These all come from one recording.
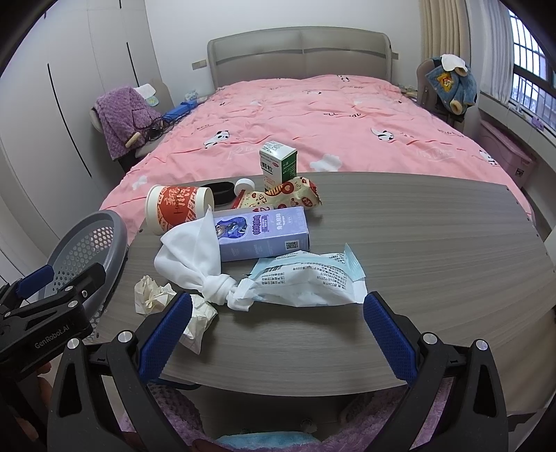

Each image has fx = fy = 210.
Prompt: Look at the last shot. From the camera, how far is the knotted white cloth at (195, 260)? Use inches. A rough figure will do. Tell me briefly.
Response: Depth: 8 inches.

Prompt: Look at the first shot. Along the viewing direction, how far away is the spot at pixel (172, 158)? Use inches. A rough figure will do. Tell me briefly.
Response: Roughly 25 inches from the viewpoint.

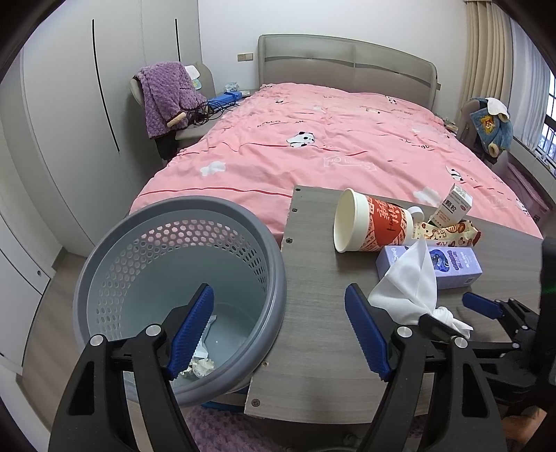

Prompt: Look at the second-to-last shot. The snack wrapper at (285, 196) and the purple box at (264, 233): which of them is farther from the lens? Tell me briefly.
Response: That's the snack wrapper.

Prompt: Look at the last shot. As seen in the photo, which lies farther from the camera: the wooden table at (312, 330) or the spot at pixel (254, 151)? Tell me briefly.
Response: Farther: the spot at pixel (254, 151)

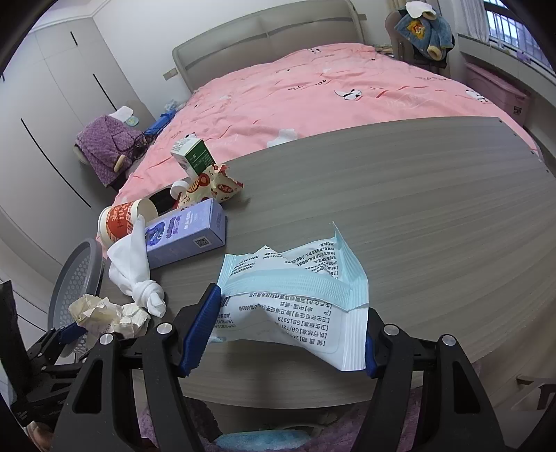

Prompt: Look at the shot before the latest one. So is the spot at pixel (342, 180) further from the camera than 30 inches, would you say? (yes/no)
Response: no

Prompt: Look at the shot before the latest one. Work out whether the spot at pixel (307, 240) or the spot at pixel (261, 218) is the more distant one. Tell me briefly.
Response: It would be the spot at pixel (261, 218).

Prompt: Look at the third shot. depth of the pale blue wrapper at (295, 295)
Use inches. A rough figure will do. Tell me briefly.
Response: Roughly 3 inches.

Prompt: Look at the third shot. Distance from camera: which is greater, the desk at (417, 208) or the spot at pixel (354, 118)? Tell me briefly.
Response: The farther one is the spot at pixel (354, 118).

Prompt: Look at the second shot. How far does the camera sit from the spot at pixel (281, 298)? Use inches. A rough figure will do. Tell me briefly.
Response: Its depth is about 7 inches.

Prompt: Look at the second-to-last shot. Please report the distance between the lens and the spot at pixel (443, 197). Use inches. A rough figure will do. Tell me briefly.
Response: Approximately 16 inches.

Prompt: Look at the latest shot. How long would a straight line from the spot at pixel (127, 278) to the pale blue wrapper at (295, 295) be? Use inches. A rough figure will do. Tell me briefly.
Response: Just about 8 inches.

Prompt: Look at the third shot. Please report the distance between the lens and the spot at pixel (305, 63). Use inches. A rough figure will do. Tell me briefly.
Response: About 43 inches from the camera.

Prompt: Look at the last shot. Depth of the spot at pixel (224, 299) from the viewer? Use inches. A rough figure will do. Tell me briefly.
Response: About 4 inches.

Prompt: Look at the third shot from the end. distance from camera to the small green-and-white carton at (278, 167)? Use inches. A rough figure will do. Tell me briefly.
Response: That's 10 inches.

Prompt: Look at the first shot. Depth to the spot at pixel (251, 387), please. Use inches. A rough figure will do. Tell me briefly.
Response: Depth: 6 inches.

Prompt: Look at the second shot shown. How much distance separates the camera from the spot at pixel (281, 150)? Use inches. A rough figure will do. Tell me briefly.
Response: It's about 23 inches away.

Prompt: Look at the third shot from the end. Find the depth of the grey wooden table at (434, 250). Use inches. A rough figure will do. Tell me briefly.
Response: The depth is 8 inches.

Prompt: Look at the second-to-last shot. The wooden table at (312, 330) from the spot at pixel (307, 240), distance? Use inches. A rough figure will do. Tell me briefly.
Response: It's about 4 inches.

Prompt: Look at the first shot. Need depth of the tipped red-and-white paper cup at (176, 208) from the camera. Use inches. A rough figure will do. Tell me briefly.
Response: 10 inches, roughly.

